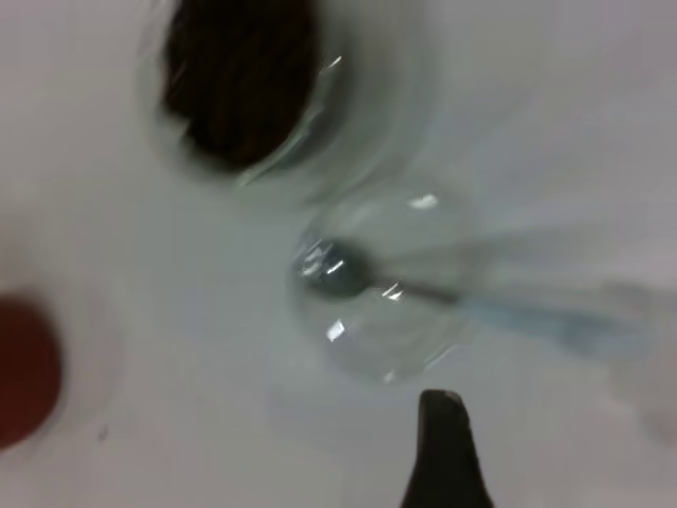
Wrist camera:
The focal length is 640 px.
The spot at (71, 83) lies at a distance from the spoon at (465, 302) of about 272 millimetres.
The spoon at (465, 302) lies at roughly 269 millimetres from the camera.
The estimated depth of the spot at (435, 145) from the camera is 273 millimetres.
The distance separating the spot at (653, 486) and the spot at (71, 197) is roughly 336 millimetres.
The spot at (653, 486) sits 235 millimetres from the camera.
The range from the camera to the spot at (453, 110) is 269 millimetres.
